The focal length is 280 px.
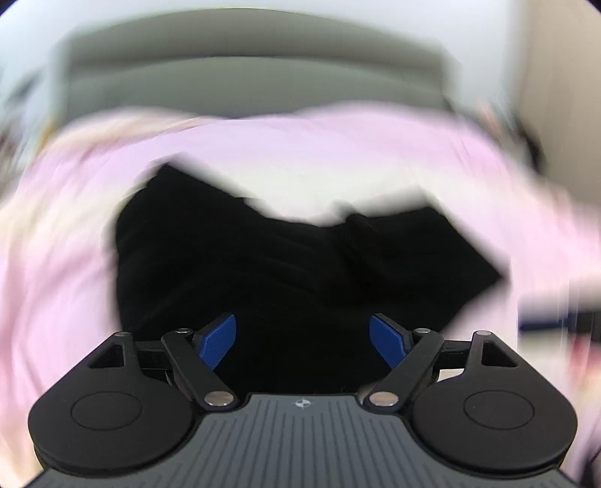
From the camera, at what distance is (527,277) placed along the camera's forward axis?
354 millimetres

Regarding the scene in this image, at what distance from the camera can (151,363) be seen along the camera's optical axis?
80 mm

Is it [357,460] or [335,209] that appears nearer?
[357,460]

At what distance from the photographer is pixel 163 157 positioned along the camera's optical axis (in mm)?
511

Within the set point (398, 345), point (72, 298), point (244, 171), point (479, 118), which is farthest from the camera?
point (479, 118)

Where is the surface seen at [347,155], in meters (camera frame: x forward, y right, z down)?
(0.617, 0.103, -0.202)

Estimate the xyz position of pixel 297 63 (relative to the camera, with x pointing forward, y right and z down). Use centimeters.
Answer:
(89.9, -2.0, -68.0)

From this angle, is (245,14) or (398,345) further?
(245,14)

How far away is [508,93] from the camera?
4.330ft

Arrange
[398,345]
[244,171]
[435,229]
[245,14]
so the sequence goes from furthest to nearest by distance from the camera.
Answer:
[245,14], [244,171], [435,229], [398,345]

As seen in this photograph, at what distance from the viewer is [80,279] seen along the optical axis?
23.8cm

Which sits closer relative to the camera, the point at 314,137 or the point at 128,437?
the point at 128,437

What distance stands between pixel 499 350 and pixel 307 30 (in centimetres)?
118.1

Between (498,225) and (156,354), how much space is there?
0.620m

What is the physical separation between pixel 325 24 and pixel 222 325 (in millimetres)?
1194

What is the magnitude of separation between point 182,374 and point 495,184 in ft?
3.099

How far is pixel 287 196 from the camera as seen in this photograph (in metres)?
0.441

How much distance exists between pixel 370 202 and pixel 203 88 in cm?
77.0

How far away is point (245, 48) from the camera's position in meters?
0.841

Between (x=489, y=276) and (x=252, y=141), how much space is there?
0.549 meters

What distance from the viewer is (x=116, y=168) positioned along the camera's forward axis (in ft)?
1.498

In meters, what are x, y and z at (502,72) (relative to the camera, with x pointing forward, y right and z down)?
(1.226, 1.335, -1.141)

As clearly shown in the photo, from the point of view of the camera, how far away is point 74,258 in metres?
0.256
